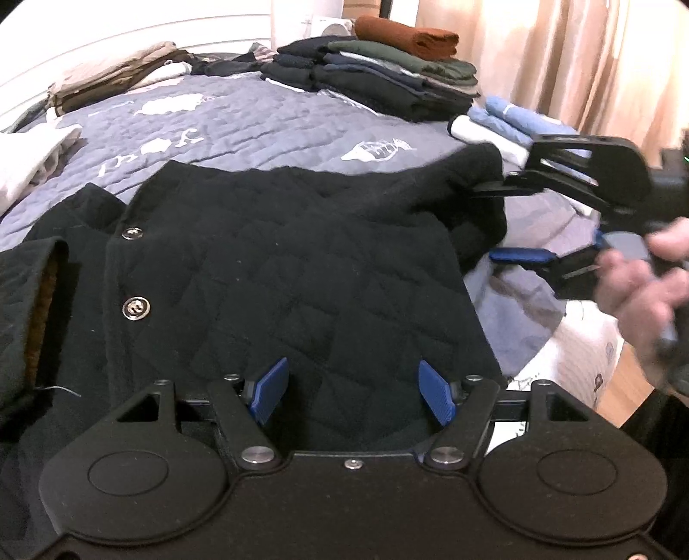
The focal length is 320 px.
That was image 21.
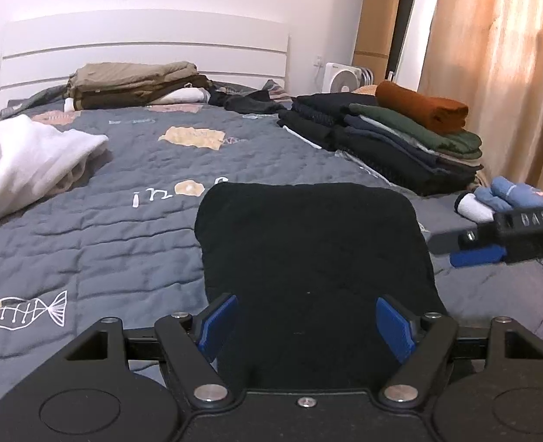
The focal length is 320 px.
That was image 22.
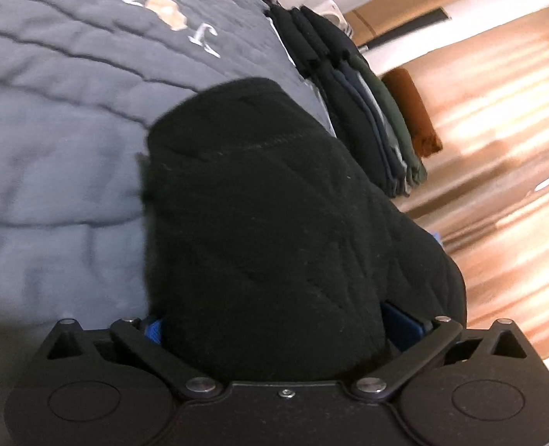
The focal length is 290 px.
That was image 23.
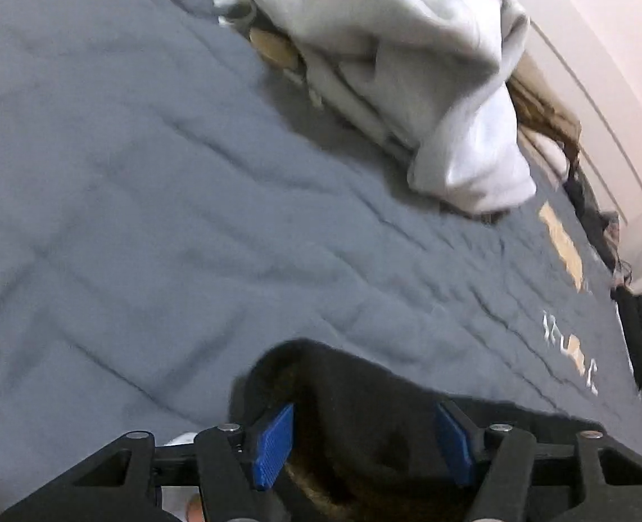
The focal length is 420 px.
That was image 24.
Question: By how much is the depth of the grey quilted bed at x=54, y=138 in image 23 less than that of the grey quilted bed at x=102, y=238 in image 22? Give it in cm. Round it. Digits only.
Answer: 30

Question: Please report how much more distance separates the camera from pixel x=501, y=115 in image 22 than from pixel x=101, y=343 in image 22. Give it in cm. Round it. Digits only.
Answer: 109

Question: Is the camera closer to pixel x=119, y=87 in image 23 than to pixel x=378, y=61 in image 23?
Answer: Yes.

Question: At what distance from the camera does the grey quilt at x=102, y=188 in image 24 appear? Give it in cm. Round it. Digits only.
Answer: 18

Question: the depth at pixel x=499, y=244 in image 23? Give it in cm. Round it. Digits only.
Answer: 106

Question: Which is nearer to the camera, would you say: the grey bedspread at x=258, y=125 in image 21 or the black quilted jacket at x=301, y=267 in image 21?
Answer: black quilted jacket

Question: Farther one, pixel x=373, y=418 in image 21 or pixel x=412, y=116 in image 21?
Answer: pixel x=412, y=116 in image 21

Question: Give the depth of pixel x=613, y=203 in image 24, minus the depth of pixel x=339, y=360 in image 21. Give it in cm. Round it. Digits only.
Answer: 136

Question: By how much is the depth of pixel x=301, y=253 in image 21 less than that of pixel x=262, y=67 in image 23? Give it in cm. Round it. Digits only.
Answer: 20

